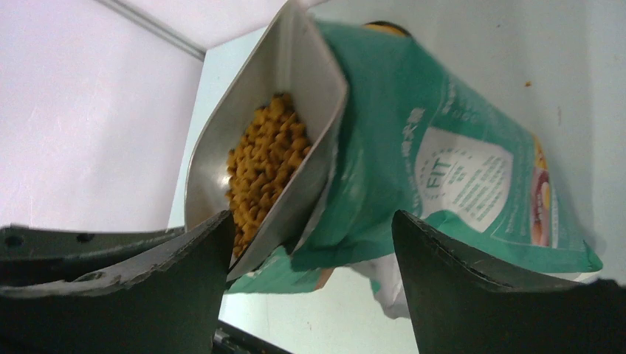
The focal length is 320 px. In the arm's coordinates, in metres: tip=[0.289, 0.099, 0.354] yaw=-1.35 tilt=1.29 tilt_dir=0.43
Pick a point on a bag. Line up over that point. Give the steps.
Bag: pixel (440, 160)
Going straight down, the gripper lands at: (314, 214)
Gap right in the picture ≈ 0.046 m
Gap up in the picture ≈ 0.036 m
Picture right, in the arm's axes = (cos(yaw), sin(yaw)) = (cos(-1.35), sin(-1.35)) = (0.219, -0.976)
Picture up, in the arm's axes = (-sin(yaw), cos(yaw)) = (0.976, 0.219)
Move = gap right * picture right + gap up * picture up = 0.046 * (0.219, -0.976) + 0.036 * (0.976, 0.219) = (0.045, -0.037) m
Goal = tip + move = (0.289, 0.099) + (0.045, -0.037) = (0.334, 0.062) m
Length of the move = sqrt(0.045^2 + (-0.037)^2) = 0.058 m
Lined up before moving (within 0.02 m)? 0.058 >= 0.02, so no
